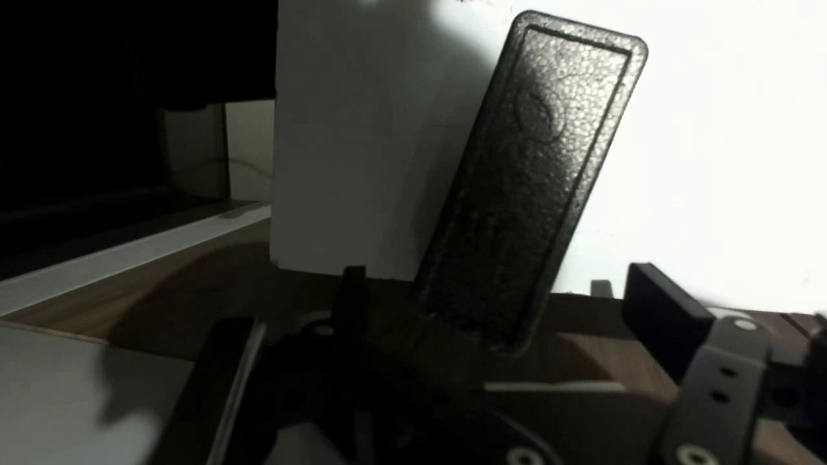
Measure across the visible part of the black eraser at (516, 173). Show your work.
Real span ≈ 5.0 cm
Opposite edges: (464, 152), (586, 202)
Apparent span = √((586 − 464)² + (202 − 152)²) = 132 px
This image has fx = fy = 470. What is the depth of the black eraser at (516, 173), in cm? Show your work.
Depth = focal length × real span ÷ apparent span = 470 × 5.0 ÷ 132 = 17.8 cm
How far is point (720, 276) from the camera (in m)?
0.19
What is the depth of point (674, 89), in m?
0.19
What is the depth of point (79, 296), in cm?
63.6
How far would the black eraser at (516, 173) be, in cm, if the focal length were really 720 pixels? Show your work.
Depth = focal length × real span ÷ apparent span = 720 × 5.0 ÷ 132 = 27.3 cm
